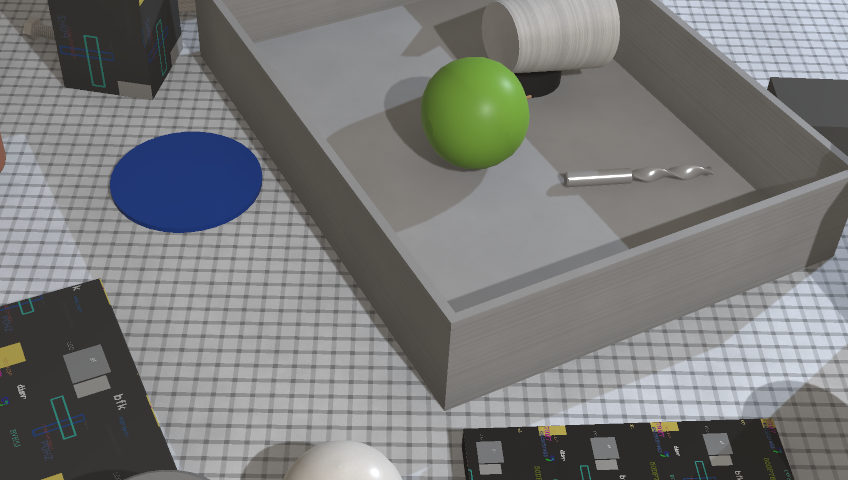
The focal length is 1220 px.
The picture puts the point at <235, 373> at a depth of 73 centimeters.
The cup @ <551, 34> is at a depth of 88 centimeters.
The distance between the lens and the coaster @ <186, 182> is 85 centimeters.
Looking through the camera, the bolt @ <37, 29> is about 97 centimeters away.
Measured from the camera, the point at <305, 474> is 60 centimeters away.
